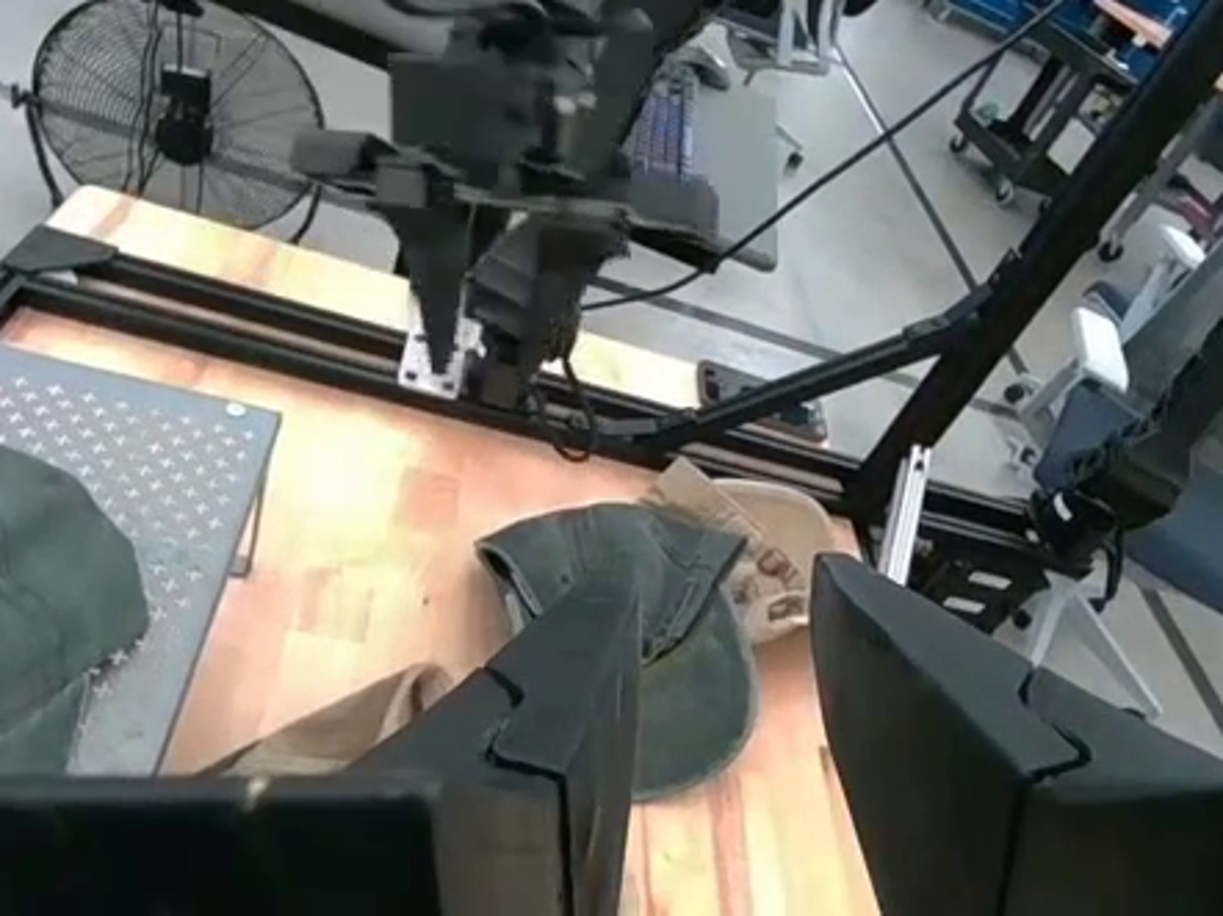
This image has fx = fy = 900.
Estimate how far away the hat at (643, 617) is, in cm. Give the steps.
Physical size ≈ 22.1 cm
Edges: (591, 508), (717, 770)
Size in pixels = sqrt((717 - 591)^2 + (770 - 508)^2) = 291 px
Depth = focal length * physical size / size in pixels = 900 * 22.1 / 291 = 68.4 cm
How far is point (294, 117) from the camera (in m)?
1.923
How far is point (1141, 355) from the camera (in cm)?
203.1
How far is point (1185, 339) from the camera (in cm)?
200.6
